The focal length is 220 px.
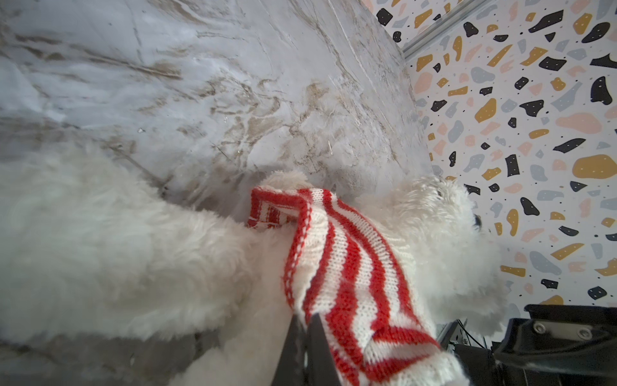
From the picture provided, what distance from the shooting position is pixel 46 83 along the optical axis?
11.5cm

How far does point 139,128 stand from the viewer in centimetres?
14.0

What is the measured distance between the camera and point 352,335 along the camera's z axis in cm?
9.2

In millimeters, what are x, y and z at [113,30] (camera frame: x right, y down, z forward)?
(-125, -106, 142)

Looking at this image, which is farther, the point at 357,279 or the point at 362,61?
the point at 362,61

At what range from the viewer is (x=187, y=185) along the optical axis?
0.502 ft

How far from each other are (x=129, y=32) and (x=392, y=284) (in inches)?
8.87

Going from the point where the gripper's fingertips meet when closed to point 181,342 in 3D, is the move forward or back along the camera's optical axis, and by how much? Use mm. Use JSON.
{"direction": "forward", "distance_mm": 37}

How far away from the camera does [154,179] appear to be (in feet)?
0.457

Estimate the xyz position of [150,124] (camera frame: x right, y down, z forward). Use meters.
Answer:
(-0.103, -0.049, 0.145)

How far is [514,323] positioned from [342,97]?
0.313 m

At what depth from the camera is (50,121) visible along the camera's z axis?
113 mm

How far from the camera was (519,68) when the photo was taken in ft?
1.871

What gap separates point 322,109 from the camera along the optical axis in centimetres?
29.3

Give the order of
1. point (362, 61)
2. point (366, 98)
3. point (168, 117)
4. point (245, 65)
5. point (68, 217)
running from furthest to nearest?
point (362, 61), point (366, 98), point (245, 65), point (168, 117), point (68, 217)

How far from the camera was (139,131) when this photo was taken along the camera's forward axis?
5.48 inches

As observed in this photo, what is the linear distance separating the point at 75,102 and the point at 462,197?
0.272 m

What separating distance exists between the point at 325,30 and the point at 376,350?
411mm

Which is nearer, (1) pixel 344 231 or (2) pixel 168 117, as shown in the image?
(1) pixel 344 231

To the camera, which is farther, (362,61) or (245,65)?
(362,61)

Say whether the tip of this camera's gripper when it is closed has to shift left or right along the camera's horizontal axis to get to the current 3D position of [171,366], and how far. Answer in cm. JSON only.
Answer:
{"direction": "left", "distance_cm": 7.6}

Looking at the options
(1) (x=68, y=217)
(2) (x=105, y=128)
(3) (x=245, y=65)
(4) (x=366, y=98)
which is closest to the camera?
(1) (x=68, y=217)

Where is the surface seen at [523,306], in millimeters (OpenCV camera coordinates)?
(585, 256, 578)

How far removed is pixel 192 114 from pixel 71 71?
0.064 metres

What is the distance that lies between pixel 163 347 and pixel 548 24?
933 millimetres

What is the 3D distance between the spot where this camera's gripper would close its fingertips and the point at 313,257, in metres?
0.029

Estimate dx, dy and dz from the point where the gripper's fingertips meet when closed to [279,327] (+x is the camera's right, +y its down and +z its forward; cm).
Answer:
(-1.0, 0.1, 0.3)
